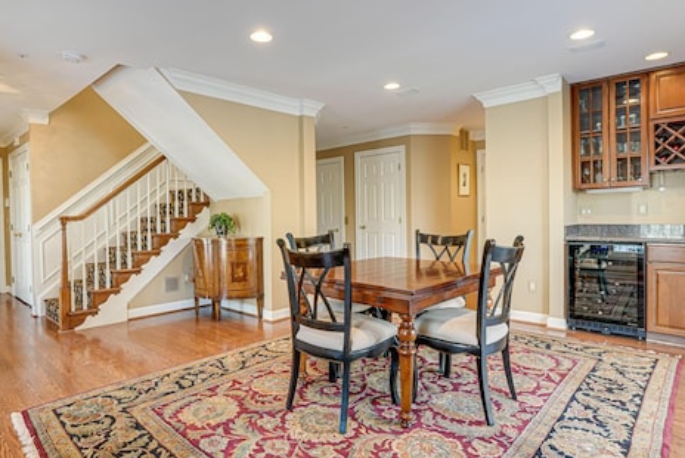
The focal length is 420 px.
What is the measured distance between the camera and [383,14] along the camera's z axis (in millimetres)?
2711

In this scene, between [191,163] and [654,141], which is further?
[191,163]

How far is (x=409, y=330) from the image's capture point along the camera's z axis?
2.21 m

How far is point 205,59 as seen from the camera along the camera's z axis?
3.41 metres

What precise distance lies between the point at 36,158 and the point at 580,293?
20.0ft

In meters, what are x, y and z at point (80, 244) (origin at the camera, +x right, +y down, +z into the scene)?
(-3.09, 0.18, 4.85)

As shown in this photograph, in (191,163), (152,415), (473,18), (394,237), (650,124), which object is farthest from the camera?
(394,237)

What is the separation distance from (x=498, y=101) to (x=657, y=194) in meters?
1.74

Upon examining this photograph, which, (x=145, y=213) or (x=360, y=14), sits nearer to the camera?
(x=360, y=14)

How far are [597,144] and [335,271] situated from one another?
311 centimetres

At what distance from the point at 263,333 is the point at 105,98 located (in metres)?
2.93

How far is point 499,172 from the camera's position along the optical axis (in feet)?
14.9

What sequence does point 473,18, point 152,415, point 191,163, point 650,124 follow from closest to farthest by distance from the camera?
point 152,415 → point 473,18 → point 650,124 → point 191,163

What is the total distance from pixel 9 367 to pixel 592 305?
4927 millimetres

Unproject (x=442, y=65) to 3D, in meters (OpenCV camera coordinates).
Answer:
(0.87, -1.44, 3.74)

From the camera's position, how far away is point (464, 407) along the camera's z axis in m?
2.49

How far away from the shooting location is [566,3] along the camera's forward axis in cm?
266

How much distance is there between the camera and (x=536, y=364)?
10.5 feet

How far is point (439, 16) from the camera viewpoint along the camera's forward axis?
2775 millimetres

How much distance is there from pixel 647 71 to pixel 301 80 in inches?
124

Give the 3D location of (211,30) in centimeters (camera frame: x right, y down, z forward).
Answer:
(-91, -138, 287)

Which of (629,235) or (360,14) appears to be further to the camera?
(629,235)

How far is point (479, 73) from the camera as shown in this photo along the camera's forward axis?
13.0ft
